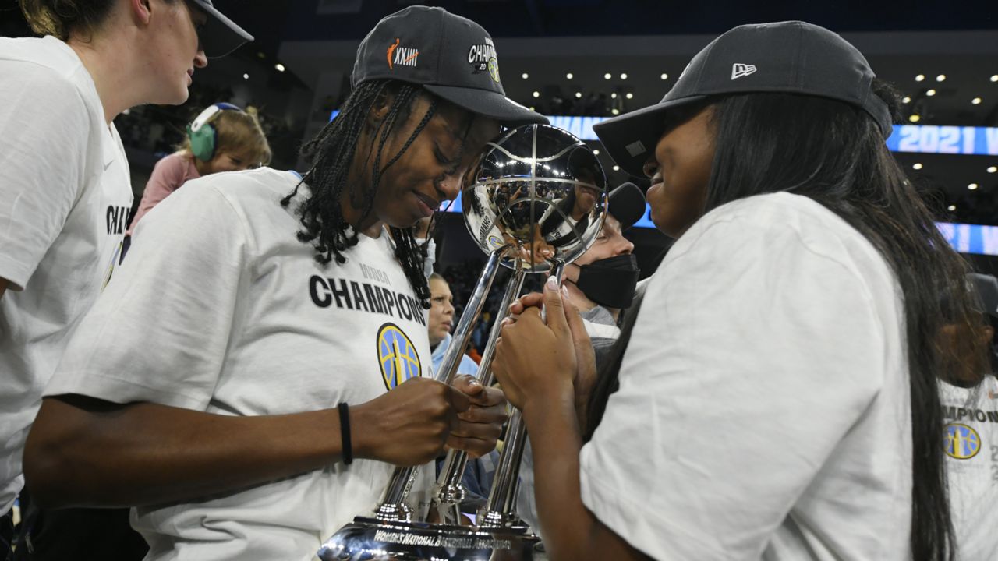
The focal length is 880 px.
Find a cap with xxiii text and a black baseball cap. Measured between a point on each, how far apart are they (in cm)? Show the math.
Cap with xxiii text: pixel (440, 62), depth ~ 104.7 cm
Black baseball cap: pixel (752, 72), depth ~ 83.3 cm
Offset in the image plane ~ 31.6 cm
Depth offset = 104.7 - 83.3 = 21.4 cm
Distance = sqrt(offset in the image plane**2 + depth offset**2) = sqrt(31.6**2 + 21.4**2) = 38.2 cm
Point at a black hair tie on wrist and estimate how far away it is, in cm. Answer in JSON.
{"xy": [345, 433], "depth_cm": 85.7}
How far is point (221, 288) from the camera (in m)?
0.851
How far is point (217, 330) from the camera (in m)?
0.850
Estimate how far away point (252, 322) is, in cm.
89.1
